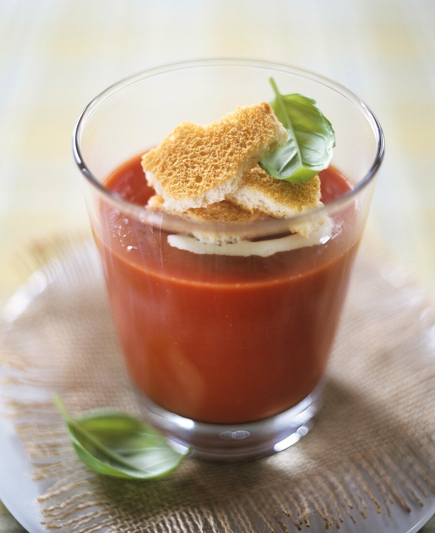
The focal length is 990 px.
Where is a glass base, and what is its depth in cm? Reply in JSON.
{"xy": [237, 432], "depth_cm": 30.6}
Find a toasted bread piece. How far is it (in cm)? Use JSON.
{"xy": [211, 156], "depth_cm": 26.4}
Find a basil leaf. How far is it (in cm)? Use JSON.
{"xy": [120, 445], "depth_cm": 29.5}
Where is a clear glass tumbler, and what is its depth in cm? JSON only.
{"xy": [223, 303], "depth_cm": 26.3}
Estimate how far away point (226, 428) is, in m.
0.30
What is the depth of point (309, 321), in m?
0.28
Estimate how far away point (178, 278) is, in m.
0.26
